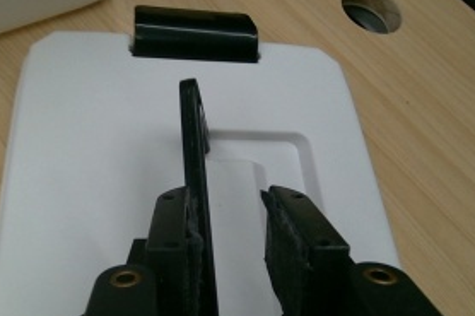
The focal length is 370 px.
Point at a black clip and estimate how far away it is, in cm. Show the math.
Position in the image: (195, 33)
Edge pixels: (134, 30), (259, 38)
Apparent size = sqrt((259 - 134)^2 + (38 - 30)^2) = 125 px
Actual size ≈ 6.7 cm
Distance from the camera = focal length * actual size / apparent size = 370 * 6.7 / 125 = 19.8 cm
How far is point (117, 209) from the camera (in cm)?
16.0
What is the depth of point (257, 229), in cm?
16.9
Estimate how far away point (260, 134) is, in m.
0.190
